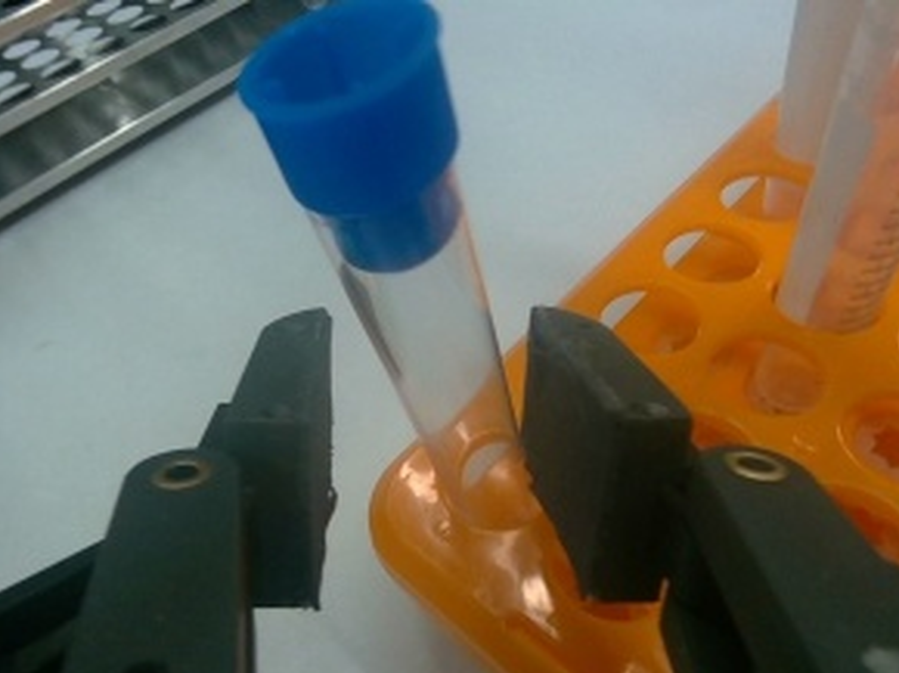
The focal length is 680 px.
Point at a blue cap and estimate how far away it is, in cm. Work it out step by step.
Location: (351, 48)
Edges: (285, 179), (446, 93)
Apparent span = √((446 - 285)² + (179 - 93)²) = 183 px
Real span ≈ 1.5 cm
Depth = focal length · real span / apparent span = 680 · 1.5 / 183 = 5.6 cm
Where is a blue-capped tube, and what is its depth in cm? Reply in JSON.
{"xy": [389, 231], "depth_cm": 5.9}
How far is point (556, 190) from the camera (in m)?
0.24
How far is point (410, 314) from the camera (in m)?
0.07
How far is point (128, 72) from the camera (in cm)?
31.0
